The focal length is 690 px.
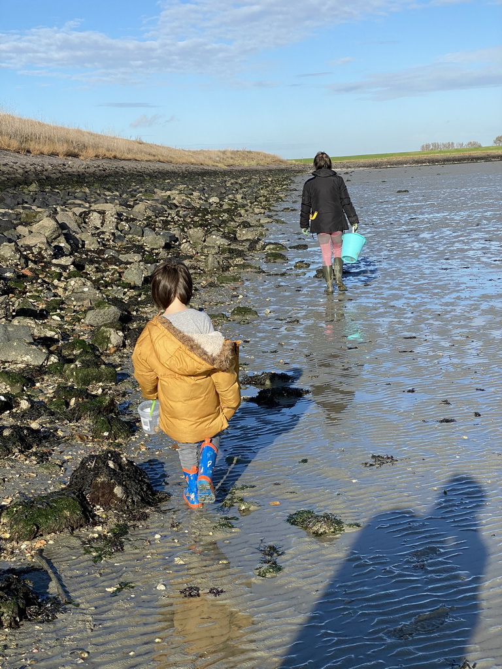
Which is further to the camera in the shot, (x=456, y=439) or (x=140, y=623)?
(x=456, y=439)

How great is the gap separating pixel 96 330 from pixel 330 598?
653cm

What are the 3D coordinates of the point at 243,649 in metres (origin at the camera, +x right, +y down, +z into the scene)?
(-0.04, 1.54, 3.37)

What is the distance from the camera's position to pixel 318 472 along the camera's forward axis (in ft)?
17.7

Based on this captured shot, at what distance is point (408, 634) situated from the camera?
3.38m

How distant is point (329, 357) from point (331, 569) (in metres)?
4.56

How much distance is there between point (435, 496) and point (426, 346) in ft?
12.8

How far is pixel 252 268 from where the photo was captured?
48.8ft

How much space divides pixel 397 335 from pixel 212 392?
194 inches

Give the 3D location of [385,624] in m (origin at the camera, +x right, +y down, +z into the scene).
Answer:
(0.68, 1.46, 3.47)

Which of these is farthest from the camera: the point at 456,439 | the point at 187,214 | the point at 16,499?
the point at 187,214

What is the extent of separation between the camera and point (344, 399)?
23.0 ft

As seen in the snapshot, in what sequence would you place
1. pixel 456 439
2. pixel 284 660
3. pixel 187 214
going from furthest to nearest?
pixel 187 214 → pixel 456 439 → pixel 284 660

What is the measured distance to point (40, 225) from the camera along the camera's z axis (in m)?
14.1

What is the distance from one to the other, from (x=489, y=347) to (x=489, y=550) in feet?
14.7

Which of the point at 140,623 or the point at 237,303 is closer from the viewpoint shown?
the point at 140,623

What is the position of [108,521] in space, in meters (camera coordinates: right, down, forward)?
(-0.98, 1.28, 4.73)

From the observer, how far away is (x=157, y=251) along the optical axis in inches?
625

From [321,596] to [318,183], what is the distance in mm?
8974

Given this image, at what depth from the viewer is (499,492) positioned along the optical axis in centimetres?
478

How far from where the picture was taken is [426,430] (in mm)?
6012

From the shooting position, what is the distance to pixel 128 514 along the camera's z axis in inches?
189

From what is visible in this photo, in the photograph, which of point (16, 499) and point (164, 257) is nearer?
point (16, 499)
